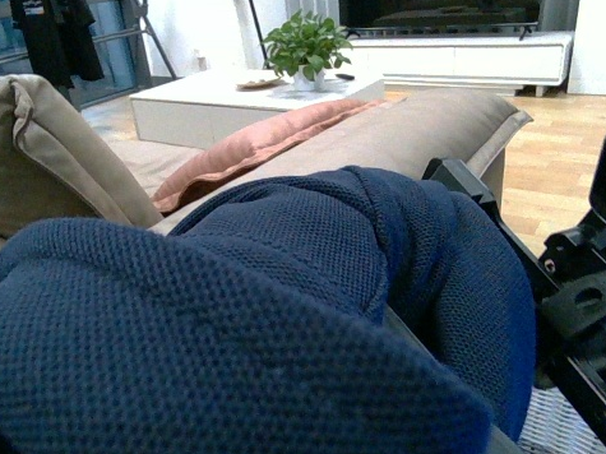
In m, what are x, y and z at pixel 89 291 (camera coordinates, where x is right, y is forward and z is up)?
(-0.027, 0.063, -0.008)

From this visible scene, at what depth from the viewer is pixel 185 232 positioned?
0.287 ft

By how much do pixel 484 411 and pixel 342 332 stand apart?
0.021m

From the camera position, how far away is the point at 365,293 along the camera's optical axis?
0.080 m

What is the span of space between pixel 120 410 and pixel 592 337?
13.7 cm

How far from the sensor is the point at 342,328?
0.063 m

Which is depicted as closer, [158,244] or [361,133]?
[158,244]

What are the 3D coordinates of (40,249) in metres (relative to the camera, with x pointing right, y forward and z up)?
(-0.036, 0.068, -0.003)

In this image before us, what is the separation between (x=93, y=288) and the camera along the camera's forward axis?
0.063 m

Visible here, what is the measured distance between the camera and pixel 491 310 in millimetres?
107

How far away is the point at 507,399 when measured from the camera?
0.100m

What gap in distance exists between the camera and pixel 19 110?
1.657ft

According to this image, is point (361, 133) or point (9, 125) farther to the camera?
point (361, 133)

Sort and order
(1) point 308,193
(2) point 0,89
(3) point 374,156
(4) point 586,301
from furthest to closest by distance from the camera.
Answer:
(3) point 374,156, (2) point 0,89, (4) point 586,301, (1) point 308,193

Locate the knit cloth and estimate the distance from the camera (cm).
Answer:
[244, 342], 6.0 cm

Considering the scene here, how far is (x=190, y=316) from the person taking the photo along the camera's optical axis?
6.1 cm

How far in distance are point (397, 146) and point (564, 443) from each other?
483mm

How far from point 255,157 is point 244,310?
32.81 inches
